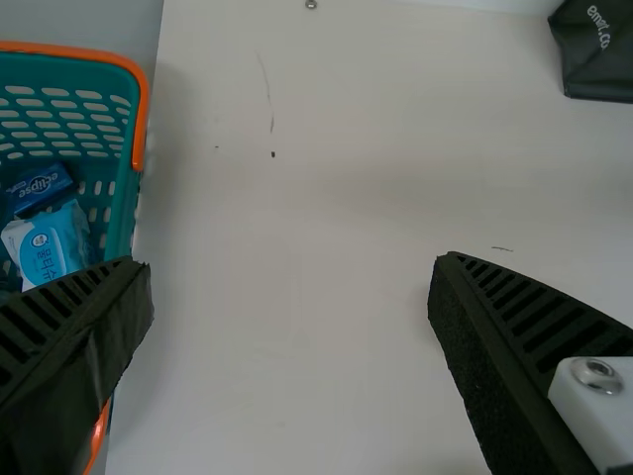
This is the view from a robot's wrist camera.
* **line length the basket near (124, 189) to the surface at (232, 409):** 20.4 cm.
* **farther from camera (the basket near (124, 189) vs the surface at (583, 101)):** The surface at (583, 101).
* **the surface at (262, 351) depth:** 34.6 cm.
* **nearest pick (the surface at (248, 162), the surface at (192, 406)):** The surface at (192, 406).
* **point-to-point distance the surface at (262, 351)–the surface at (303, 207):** 14.3 cm.
